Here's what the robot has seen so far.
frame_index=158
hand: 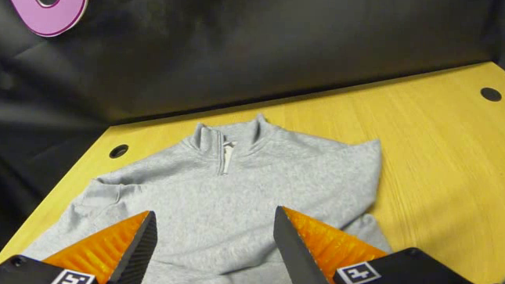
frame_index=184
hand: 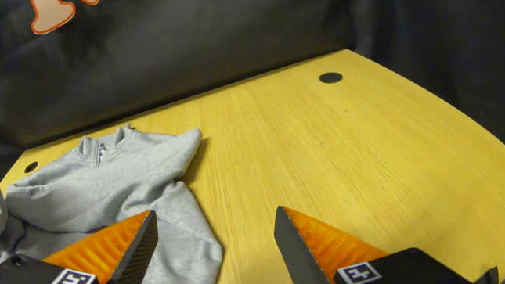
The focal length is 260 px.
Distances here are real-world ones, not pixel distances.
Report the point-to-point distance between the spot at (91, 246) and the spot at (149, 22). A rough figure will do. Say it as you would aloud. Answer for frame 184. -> fifty-eight centimetres
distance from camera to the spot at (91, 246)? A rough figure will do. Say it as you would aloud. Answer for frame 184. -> ten centimetres
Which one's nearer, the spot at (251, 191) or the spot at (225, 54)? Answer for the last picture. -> the spot at (251, 191)
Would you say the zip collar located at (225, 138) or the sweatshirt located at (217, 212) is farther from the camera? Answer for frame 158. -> the zip collar
